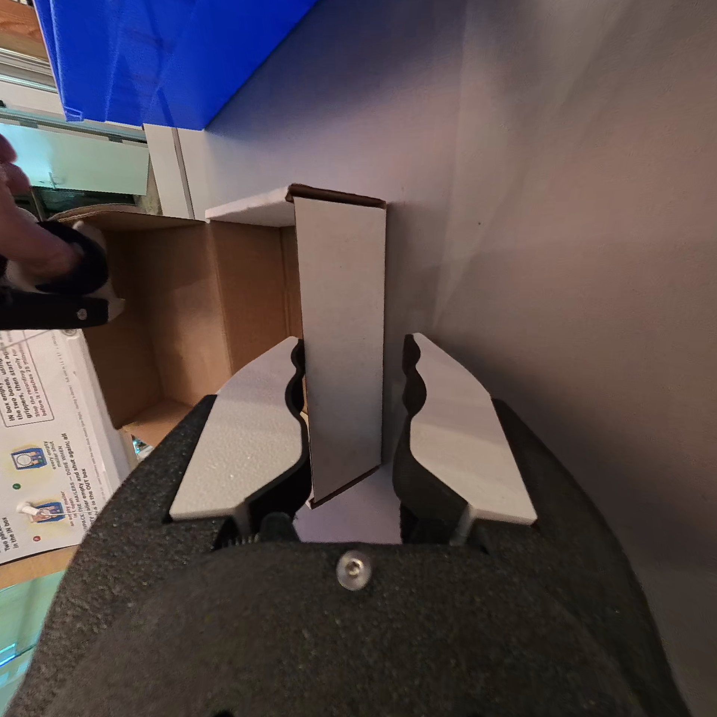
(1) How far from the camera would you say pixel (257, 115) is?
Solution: 21.6 cm
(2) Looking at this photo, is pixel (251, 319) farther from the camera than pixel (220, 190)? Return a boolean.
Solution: False
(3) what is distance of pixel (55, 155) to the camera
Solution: 308.1 cm
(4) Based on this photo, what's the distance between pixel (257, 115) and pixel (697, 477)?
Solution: 29.8 cm
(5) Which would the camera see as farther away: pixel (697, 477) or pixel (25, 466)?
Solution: Pixel (25, 466)
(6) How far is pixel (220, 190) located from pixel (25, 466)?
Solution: 34.3 cm
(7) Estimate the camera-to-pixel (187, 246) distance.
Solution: 19.8 cm
